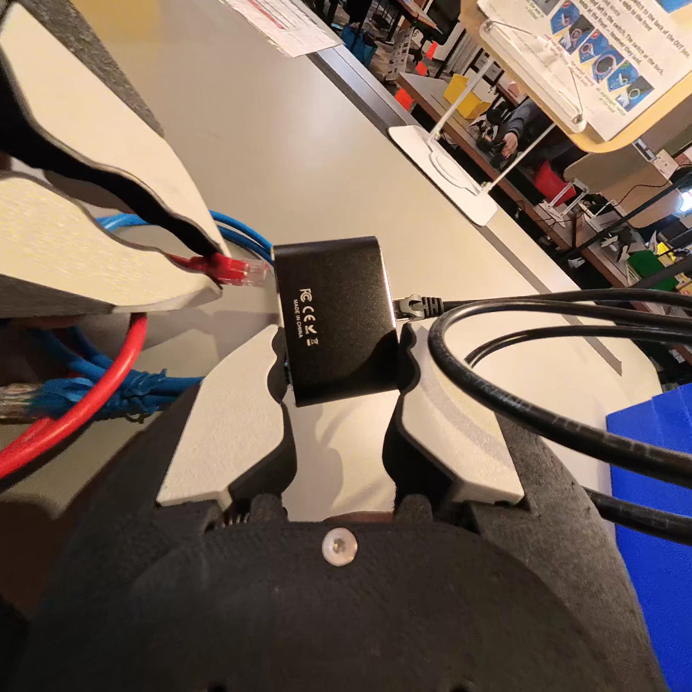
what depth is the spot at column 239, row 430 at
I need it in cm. 7.6
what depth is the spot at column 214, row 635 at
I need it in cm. 4.1
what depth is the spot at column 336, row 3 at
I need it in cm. 320.5
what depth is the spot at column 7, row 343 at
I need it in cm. 12.9
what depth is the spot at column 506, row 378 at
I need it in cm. 31.1
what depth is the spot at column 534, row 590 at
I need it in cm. 4.5
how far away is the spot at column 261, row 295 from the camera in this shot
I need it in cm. 20.8
